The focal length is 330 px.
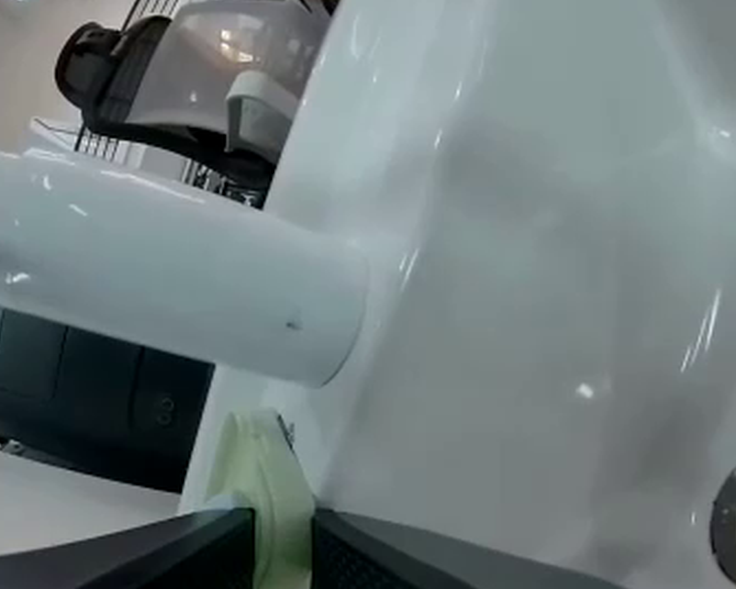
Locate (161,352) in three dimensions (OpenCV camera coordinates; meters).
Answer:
(-0.318, 0.083, 0.444)

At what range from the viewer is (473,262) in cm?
9.7

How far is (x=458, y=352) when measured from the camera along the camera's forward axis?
98 mm

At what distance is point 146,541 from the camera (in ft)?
0.180

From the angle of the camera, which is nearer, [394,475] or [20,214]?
[20,214]

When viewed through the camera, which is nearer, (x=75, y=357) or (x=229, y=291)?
(x=229, y=291)

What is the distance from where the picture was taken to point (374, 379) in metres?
0.095

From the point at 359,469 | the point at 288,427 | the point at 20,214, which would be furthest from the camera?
the point at 288,427

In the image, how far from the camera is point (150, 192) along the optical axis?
0.250 feet

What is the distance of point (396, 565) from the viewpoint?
6.3cm

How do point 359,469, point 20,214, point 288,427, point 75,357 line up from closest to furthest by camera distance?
point 20,214, point 359,469, point 288,427, point 75,357

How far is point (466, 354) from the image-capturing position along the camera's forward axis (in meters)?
0.099

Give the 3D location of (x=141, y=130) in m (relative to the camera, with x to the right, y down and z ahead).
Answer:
(-0.550, -0.451, 0.708)

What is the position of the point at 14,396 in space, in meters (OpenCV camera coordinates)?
(-0.554, 0.142, 0.323)

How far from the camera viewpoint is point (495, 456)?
4.50 inches

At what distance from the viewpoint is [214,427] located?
6.35 inches

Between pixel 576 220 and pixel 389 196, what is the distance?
0.196 feet

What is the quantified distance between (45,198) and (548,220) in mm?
141

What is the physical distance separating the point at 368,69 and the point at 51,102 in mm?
6123

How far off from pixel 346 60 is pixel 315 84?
2.5 centimetres

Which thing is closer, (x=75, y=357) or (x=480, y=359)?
(x=480, y=359)

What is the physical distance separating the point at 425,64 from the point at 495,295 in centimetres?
7.9

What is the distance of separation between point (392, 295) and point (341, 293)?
14 millimetres
